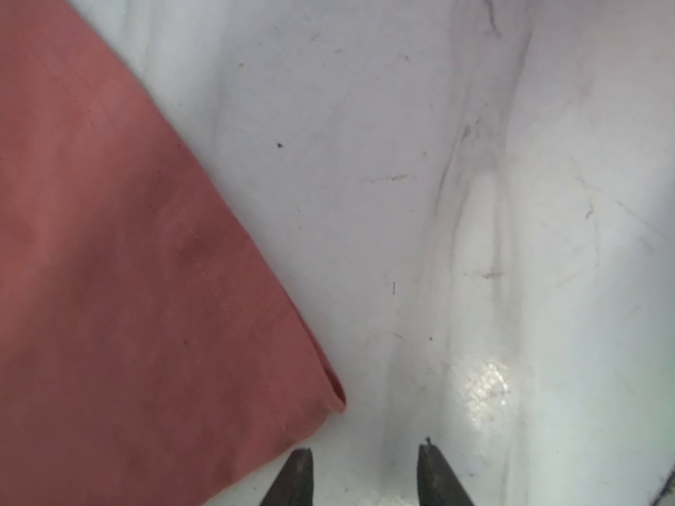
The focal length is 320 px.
### Need the left-right offset of the red cloth at column 119, row 367 wrt the fingertips. Use centimetres.
9.3 cm to the left

### to get to the marble at column 523, row 191, which way does the gripper go and how far on each axis
Use centimetres.
5.5 cm to the right, then 6.4 cm up, then 5.1 cm forward

### Say the depth of the red cloth at column 119, row 367. Use centimetres.
12.2 cm

